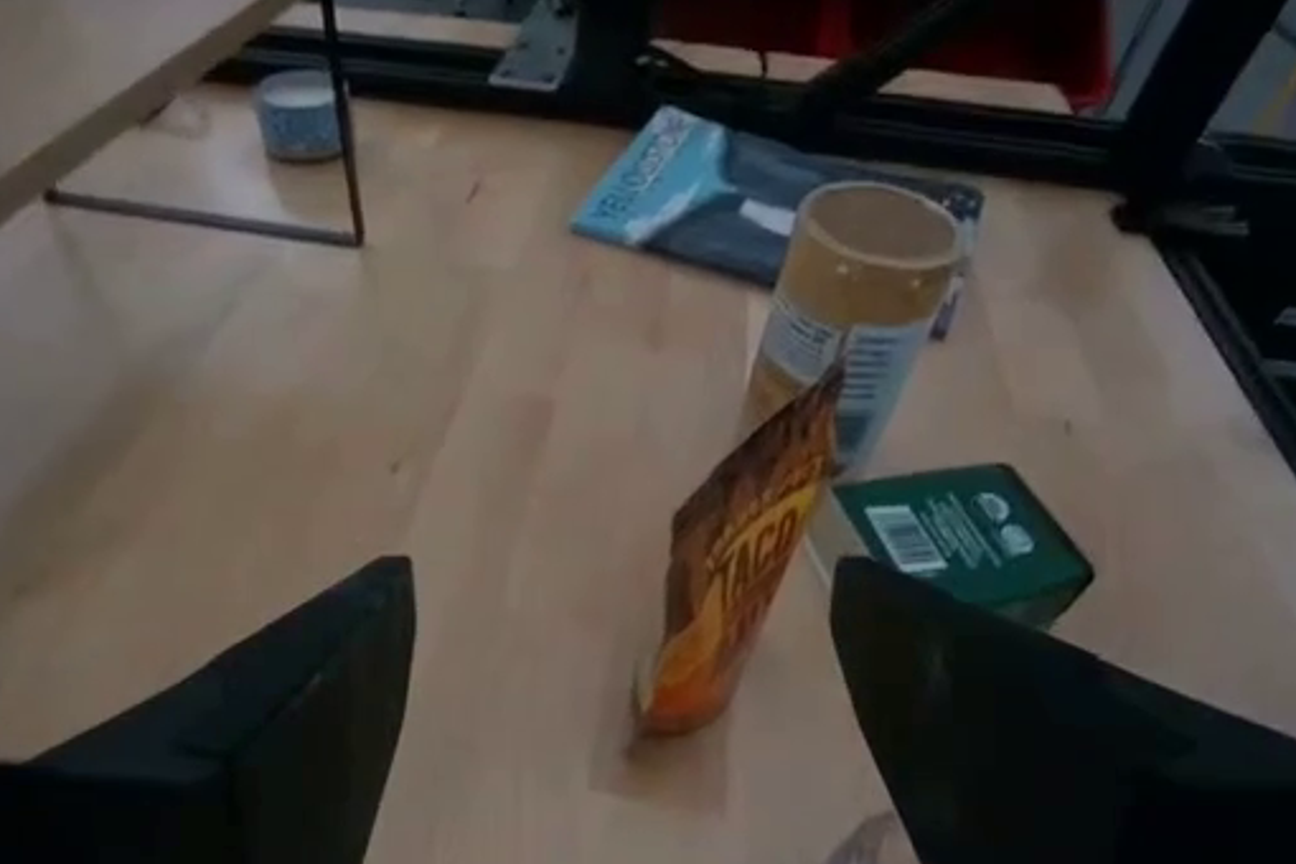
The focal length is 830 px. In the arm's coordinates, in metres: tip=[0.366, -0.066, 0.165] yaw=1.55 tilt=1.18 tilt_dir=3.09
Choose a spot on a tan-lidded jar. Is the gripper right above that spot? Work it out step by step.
Tan-lidded jar: at (857, 293)
Where the gripper would land: below the picture
Gap right in the picture ≈ 0.096 m
Gap up in the picture ≈ 0.177 m
Picture right, in the arm's axes = (cos(yaw), sin(yaw)) = (cos(1.55), sin(1.55)) = (0.021, 1.000)
Picture up, in the arm's axes = (-sin(yaw), cos(yaw)) = (-1.000, 0.021)
Move = gap right * picture right + gap up * picture up = 0.096 * (0.021, 1.000) + 0.177 * (-1.000, 0.021) = (-0.175, 0.100) m
Target = tip + move = (0.366, -0.066) + (-0.175, 0.100) = (0.191, 0.034) m
Distance to move = sqrt((-0.175)^2 + 0.100^2) = 0.202 m
Lined up (within 0.02 m)? 0.202 >= 0.02, so no
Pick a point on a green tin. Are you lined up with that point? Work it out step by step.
Green tin: at (959, 542)
Where the gripper would land: below the picture
Gap right in the picture ≈ 0.144 m
Gap up in the picture ≈ 0.130 m
Picture right, in the arm's axes = (cos(yaw), sin(yaw)) = (cos(1.55), sin(1.55)) = (0.021, 1.000)
Picture up, in the arm's axes = (-sin(yaw), cos(yaw)) = (-1.000, 0.021)
Move = gap right * picture right + gap up * picture up = 0.144 * (0.021, 1.000) + 0.130 * (-1.000, 0.021) = (-0.127, 0.147) m
Target = tip + move = (0.366, -0.066) + (-0.127, 0.147) = (0.239, 0.081) m
Distance to move = sqrt((-0.127)^2 + 0.147^2) = 0.194 m
Lined up (within 0.02 m)? 0.194 >= 0.02, so no
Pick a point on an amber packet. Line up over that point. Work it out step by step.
Amber packet: at (740, 565)
Where the gripper would land: below the picture
Gap right in the picture ≈ 0.044 m
Gap up in the picture ≈ 0.074 m
Picture right, in the arm's axes = (cos(yaw), sin(yaw)) = (cos(1.55), sin(1.55)) = (0.021, 1.000)
Picture up, in the arm's axes = (-sin(yaw), cos(yaw)) = (-1.000, 0.021)
Move = gap right * picture right + gap up * picture up = 0.044 * (0.021, 1.000) + 0.074 * (-1.000, 0.021) = (-0.073, 0.046) m
Target = tip + move = (0.366, -0.066) + (-0.073, 0.046) = (0.293, -0.020) m
Distance to move = sqrt((-0.073)^2 + 0.046^2) = 0.086 m
Lined up before the move (within 0.02 m)? 0.086 >= 0.02, so no
